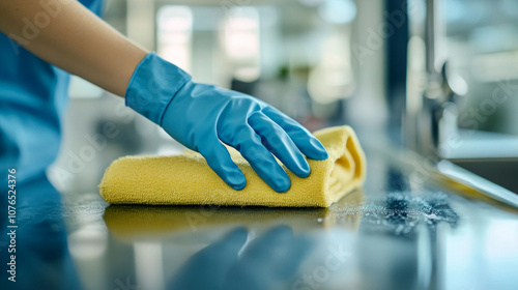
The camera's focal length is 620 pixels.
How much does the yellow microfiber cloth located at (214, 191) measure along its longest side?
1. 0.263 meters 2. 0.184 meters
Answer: 1
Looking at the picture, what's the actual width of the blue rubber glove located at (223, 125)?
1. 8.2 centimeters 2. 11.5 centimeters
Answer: 1
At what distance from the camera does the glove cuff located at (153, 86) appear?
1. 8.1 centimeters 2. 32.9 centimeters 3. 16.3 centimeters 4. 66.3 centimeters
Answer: 4
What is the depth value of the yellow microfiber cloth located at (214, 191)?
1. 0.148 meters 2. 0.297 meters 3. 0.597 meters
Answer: 3
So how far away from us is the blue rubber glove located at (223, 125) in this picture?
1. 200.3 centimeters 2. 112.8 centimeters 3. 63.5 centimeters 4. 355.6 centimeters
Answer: 3
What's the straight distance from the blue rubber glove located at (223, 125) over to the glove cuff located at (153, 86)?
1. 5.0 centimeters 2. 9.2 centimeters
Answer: 2
